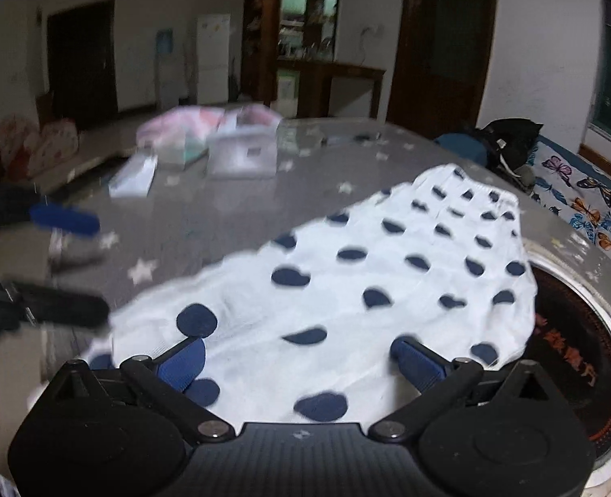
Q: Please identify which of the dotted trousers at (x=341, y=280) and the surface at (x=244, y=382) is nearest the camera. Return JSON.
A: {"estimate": "surface at (x=244, y=382)"}
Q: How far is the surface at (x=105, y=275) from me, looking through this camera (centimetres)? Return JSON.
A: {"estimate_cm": 19.8}
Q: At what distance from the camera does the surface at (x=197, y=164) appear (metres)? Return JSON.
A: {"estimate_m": 0.373}
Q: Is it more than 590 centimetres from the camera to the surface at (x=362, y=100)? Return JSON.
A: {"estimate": false}
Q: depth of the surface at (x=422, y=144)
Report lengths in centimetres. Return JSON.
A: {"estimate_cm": 56.3}
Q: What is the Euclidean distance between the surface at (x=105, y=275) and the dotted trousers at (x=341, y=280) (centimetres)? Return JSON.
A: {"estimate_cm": 17.9}
